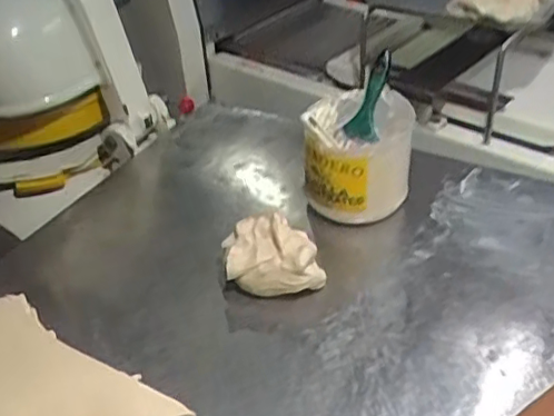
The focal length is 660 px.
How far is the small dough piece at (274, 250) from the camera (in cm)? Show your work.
Opposite edges: (225, 272), (325, 272)
True span ~ 14.2 cm
Span in the image = 325 - 225 = 100 px
Depth = focal length * true span / span in the image = 660 * 14.2 / 100 = 93.7 cm
